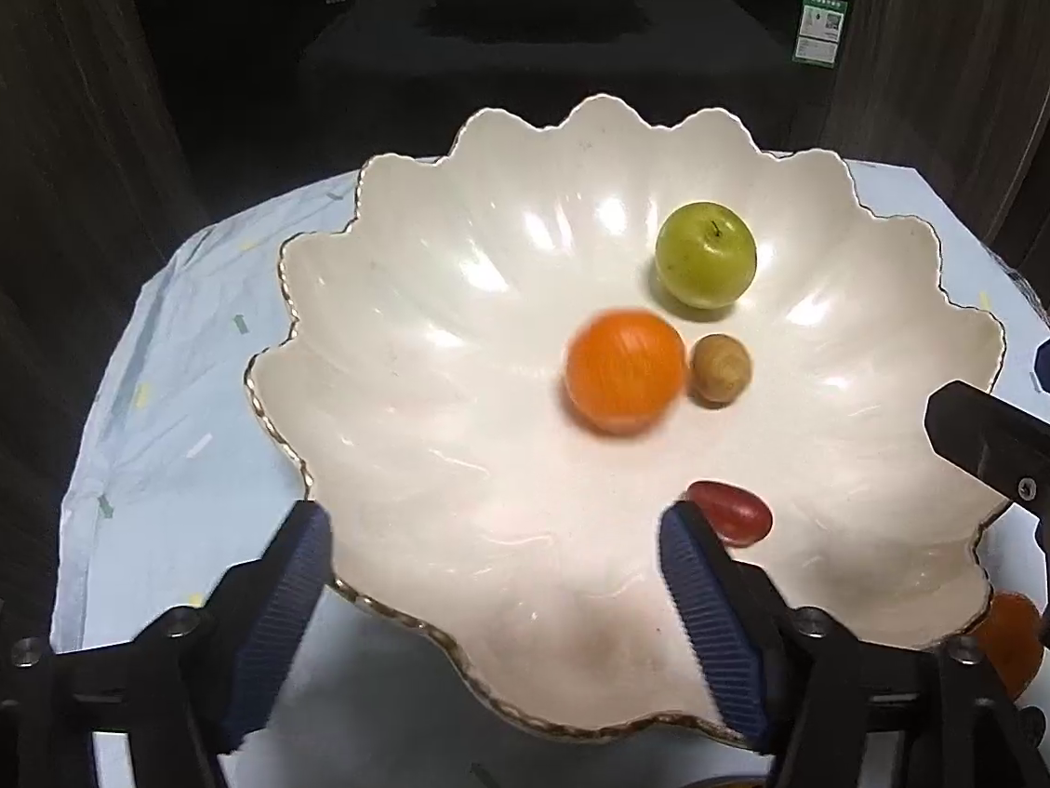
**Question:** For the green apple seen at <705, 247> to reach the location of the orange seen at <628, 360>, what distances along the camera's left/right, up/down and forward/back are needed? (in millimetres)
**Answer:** Left 41 mm / down 48 mm / back 24 mm

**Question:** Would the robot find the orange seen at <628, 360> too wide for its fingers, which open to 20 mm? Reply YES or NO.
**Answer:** YES

